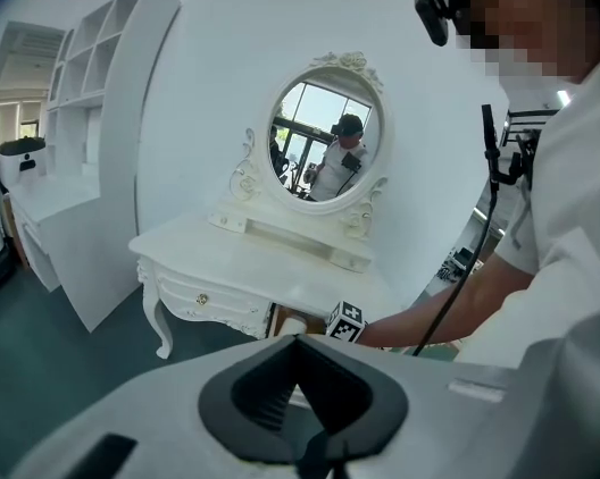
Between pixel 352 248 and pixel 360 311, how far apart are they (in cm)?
42.1

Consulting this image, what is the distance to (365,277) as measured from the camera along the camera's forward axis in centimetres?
74.5

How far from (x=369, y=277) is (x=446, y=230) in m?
0.543

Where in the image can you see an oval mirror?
(326, 141)

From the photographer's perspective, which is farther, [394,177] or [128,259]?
[128,259]

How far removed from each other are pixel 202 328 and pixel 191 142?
1.150 meters

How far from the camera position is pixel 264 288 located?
18.79 inches

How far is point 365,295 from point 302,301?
28.0cm

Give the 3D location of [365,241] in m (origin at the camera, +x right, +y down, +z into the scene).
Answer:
(0.320, 0.006, 0.818)

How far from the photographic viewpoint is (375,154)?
0.691 meters

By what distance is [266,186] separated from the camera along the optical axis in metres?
0.742

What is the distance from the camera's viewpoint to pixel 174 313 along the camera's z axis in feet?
1.656

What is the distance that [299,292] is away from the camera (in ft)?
1.703

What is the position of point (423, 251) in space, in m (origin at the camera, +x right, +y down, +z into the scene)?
(0.693, 0.056, 0.858)

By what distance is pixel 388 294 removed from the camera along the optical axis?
0.682 m

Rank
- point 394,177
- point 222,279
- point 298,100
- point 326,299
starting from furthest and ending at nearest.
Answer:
point 394,177 → point 298,100 → point 326,299 → point 222,279

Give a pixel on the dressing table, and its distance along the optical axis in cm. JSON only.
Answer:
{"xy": [253, 267], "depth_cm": 55.0}

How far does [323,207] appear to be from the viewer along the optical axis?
0.767m
